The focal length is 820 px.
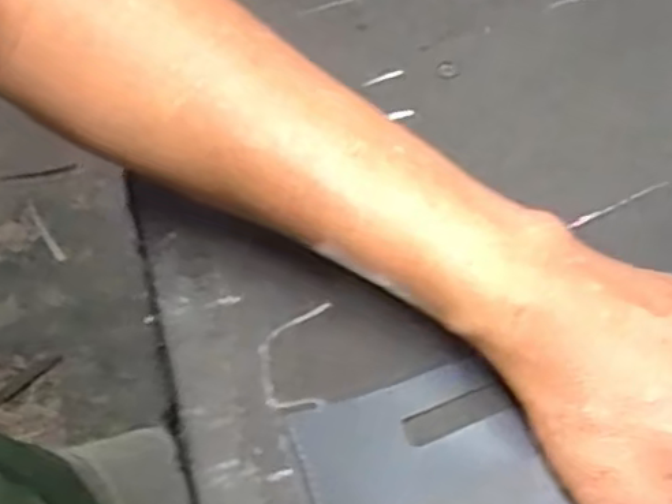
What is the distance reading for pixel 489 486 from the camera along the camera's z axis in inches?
10.67

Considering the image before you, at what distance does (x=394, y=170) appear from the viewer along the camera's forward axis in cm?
28.1

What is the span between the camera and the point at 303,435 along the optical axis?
0.285 m

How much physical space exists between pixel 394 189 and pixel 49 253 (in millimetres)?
1403

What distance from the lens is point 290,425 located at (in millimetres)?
286

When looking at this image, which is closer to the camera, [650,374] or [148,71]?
[650,374]

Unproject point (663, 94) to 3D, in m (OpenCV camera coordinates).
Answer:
(0.162, -0.078, 0.386)

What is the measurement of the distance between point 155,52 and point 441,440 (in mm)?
166

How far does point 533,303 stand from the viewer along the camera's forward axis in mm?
255

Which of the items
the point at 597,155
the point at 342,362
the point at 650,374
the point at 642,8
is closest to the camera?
the point at 650,374

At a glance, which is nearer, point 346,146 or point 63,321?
point 346,146

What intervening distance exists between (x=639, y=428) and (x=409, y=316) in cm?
10.7

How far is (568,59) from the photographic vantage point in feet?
1.335

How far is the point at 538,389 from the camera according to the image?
0.834 ft

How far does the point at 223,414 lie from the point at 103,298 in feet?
4.020

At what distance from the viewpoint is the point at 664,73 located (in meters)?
0.394

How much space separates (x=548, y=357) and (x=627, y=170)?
0.142 meters

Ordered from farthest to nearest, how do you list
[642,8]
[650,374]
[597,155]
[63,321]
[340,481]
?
[63,321], [642,8], [597,155], [340,481], [650,374]

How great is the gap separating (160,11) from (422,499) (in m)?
0.191

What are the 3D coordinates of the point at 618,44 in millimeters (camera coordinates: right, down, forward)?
(148, -110, 413)

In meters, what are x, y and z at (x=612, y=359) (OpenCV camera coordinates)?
(0.086, 0.034, 0.246)

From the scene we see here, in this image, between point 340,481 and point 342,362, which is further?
point 342,362

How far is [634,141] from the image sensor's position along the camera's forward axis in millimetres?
367
